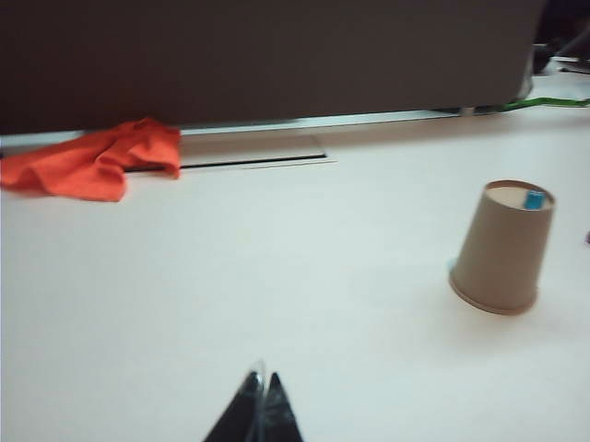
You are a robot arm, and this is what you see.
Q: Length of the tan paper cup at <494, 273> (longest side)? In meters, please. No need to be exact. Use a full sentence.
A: A ruler laid along the tan paper cup at <494, 273> would read about 0.11 meters.
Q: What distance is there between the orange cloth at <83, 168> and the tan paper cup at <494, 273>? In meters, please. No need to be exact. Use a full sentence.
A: A straight line from the orange cloth at <83, 168> to the tan paper cup at <494, 273> would be 0.50 meters long.
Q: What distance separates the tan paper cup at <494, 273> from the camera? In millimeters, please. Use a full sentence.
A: The tan paper cup at <494, 273> lies at roughly 339 millimeters from the camera.
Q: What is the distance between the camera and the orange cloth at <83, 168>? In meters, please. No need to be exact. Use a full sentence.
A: In camera coordinates, the orange cloth at <83, 168> has a depth of 0.55 meters.
